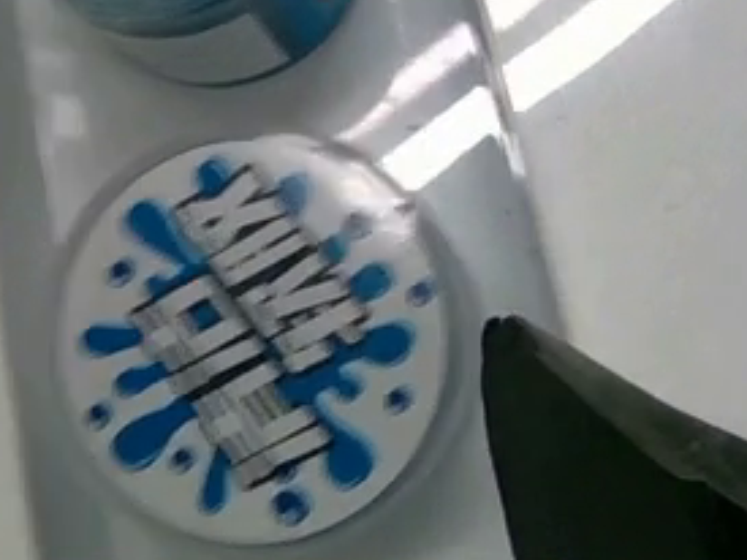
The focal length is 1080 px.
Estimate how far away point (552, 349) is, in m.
0.13
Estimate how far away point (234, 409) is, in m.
0.20
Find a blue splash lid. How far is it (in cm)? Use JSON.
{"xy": [248, 335], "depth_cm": 19.9}
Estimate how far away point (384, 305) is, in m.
0.19
